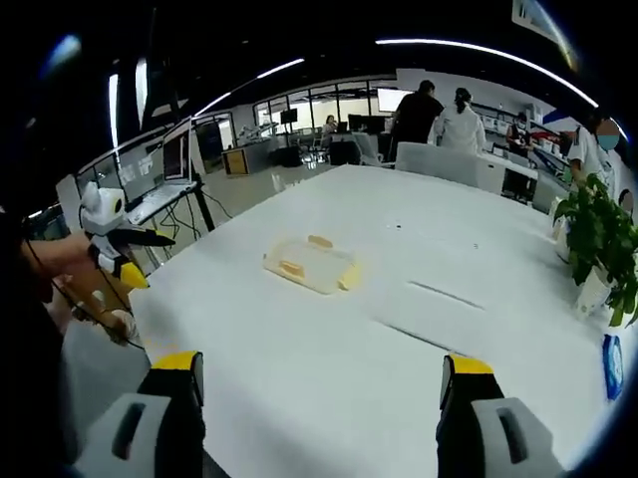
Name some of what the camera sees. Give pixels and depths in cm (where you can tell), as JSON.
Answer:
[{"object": "potted plant", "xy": [598, 244]}, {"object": "wall screens", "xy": [391, 99], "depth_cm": 213.6}]

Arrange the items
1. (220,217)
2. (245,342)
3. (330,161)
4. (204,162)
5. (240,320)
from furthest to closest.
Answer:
(204,162) > (330,161) > (220,217) > (240,320) > (245,342)

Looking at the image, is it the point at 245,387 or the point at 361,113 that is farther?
the point at 361,113

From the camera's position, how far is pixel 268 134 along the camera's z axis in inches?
188.97

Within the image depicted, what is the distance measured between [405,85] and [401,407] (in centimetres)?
563.3

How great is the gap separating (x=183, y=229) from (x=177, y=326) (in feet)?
9.47

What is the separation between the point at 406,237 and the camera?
469 mm

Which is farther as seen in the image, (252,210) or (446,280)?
(252,210)

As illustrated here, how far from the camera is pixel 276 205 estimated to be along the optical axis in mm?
707

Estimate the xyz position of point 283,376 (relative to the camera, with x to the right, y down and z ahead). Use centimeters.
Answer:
(-4.8, 15.6, 23.7)

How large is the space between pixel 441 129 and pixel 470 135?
0.33 metres

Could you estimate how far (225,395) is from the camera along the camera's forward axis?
0.21 metres

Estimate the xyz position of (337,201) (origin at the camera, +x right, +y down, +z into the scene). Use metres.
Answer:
(0.054, -0.181, 0.677)

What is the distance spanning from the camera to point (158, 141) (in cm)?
397.2

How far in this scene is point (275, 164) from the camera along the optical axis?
16.656 ft

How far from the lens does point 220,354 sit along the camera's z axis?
267mm

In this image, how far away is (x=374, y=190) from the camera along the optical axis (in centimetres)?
74.2

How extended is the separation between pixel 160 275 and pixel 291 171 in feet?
14.36
